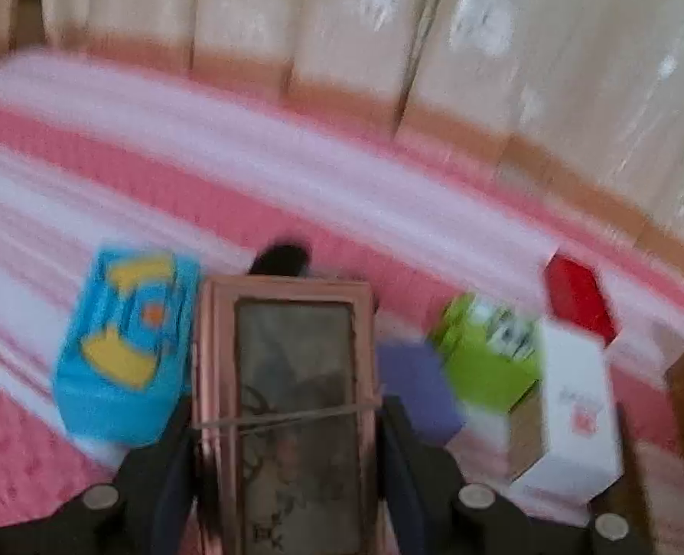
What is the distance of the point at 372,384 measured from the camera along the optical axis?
10.8cm

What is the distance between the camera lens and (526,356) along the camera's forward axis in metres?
0.176

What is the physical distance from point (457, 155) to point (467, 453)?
0.272 metres

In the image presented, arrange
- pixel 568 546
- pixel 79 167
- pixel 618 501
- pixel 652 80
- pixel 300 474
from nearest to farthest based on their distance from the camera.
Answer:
1. pixel 568 546
2. pixel 300 474
3. pixel 618 501
4. pixel 79 167
5. pixel 652 80

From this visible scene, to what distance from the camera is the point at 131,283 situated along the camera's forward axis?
14.4cm

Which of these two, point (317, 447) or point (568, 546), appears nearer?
point (568, 546)

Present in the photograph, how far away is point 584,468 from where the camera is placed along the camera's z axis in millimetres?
150

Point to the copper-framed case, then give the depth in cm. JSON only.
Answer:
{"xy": [291, 433], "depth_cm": 9.8}

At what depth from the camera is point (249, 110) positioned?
0.350m

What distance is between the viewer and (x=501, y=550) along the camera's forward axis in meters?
0.063

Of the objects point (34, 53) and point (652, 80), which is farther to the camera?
point (34, 53)

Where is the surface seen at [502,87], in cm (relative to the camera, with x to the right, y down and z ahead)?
(12.6, -14.6, 32.6)

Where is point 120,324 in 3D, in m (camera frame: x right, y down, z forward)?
(-0.067, 0.014, 0.131)

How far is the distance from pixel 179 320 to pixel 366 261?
0.124m

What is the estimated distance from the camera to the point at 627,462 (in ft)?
0.556

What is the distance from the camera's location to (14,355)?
0.141m

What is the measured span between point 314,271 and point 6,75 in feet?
1.158

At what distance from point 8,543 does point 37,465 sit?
71mm
